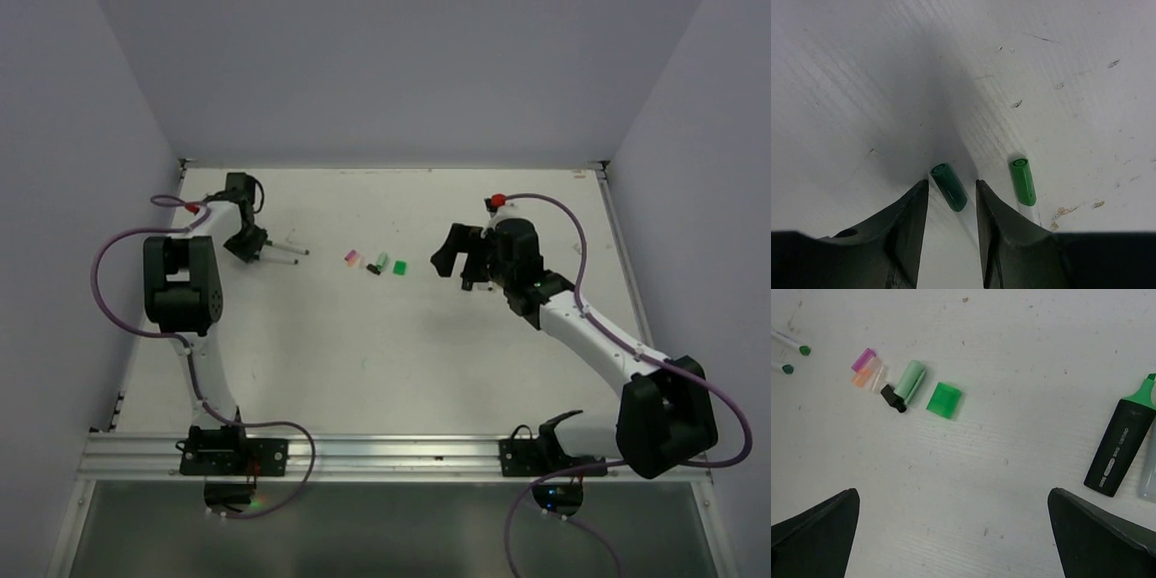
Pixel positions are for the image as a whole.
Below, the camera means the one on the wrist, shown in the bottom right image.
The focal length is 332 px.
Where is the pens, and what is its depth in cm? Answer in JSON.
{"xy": [1121, 445], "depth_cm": 24.7}
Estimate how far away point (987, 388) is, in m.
0.316
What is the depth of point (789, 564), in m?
0.087
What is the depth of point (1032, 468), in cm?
28.6
